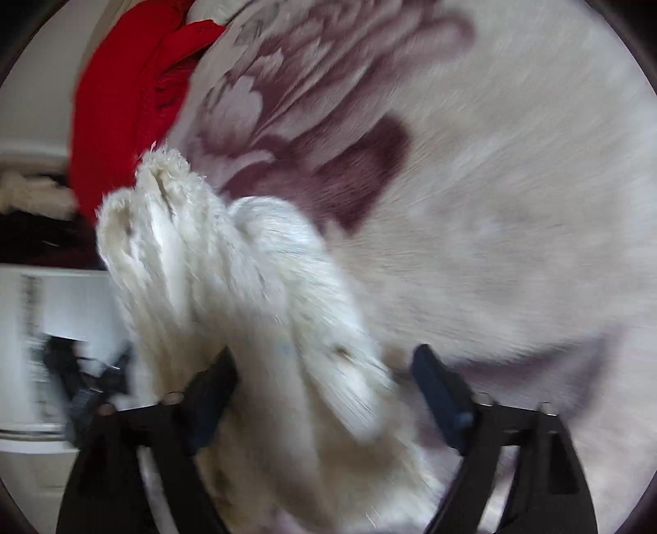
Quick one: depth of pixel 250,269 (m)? 0.139 meters
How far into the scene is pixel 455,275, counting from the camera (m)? 0.130 meters
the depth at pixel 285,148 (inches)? 8.1 inches
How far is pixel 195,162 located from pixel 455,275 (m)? 0.364 meters
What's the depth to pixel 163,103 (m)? 0.427 meters
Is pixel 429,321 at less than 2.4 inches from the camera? no
